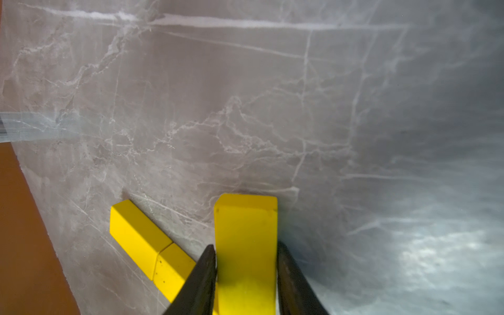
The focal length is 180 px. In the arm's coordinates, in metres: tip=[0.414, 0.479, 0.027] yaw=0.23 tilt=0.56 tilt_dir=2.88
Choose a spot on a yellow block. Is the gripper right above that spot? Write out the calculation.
Yellow block: pixel (245, 214)
Going straight down, the gripper lands at: (247, 254)
Offset right in the image ≈ 0.002 m
Offset up in the image ≈ 0.025 m
Image right, in the arm's axes = (cos(yaw), sin(yaw)) = (cos(0.23), sin(0.23)) = (0.974, 0.228)
Image up, in the arm's axes = (-sin(yaw), cos(yaw)) = (-0.228, 0.974)
Move = offset right · image right + offset up · image up = 0.002 · (0.974, 0.228) + 0.025 · (-0.228, 0.974) = (-0.004, 0.025) m
Goal = tip + move = (0.414, 0.479) + (-0.004, 0.025) = (0.410, 0.504) m
Length of the move = √((-0.004)² + 0.025²) = 0.025 m
Lined up (within 0.02 m)? 0.025 ≥ 0.02, so no
